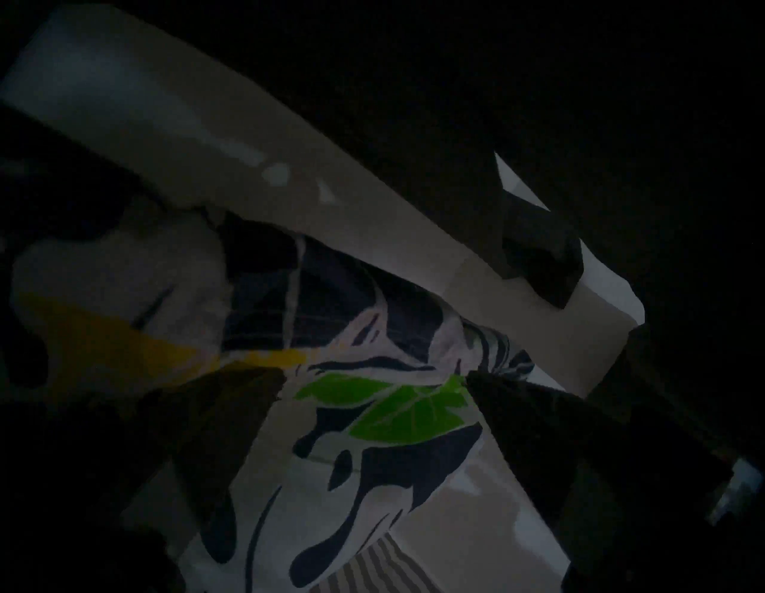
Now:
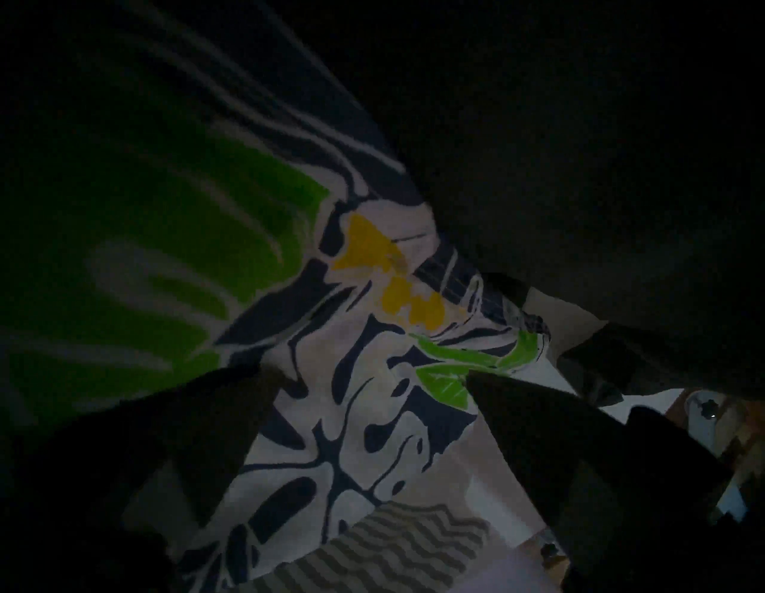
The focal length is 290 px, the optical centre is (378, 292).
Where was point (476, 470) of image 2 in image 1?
[528, 499]
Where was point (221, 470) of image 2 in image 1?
on the gripper
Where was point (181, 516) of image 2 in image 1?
on the gripper
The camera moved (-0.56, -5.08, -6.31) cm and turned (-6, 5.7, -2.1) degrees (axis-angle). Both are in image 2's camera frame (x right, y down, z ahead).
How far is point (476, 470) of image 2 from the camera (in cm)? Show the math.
Same point in image 1: (528, 499)
Lens distortion: too large to triangulate
Depth by eye ≈ 52.0 cm
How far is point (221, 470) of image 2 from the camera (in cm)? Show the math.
Same point in image 1: it moves with the camera, so can't triangulate
Depth by eye ≈ 7.6 cm
